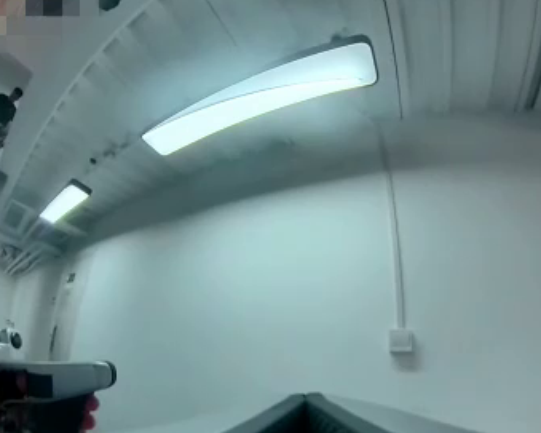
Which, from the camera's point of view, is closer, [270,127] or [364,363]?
[364,363]

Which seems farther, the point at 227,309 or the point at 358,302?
the point at 227,309

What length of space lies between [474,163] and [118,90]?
210.6 centimetres

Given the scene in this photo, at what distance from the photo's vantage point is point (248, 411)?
87.1cm

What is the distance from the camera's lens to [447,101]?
1170mm

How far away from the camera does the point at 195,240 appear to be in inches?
64.95

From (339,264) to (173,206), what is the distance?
5.010 feet

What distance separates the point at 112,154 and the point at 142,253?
35.09 inches

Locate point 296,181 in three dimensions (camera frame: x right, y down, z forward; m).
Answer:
(0.151, -0.215, 1.474)

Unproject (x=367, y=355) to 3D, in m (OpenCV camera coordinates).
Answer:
(0.378, 0.534, 0.780)

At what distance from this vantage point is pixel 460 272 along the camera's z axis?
769 mm

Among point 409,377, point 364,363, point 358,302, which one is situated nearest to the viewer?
point 409,377

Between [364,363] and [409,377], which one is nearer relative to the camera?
[409,377]

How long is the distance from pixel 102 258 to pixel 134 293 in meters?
0.946

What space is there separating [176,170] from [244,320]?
5.002 ft

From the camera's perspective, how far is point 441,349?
658mm

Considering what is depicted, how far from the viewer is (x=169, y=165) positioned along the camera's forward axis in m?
2.073

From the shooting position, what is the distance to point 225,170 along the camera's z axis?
190.7cm

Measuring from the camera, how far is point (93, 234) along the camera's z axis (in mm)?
2785

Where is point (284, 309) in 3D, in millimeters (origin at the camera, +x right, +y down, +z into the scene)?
(62, 431, 1065)

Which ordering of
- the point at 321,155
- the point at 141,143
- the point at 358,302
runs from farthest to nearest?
1. the point at 141,143
2. the point at 321,155
3. the point at 358,302

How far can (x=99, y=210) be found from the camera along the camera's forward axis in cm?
277.9

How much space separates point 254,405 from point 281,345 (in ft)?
1.022
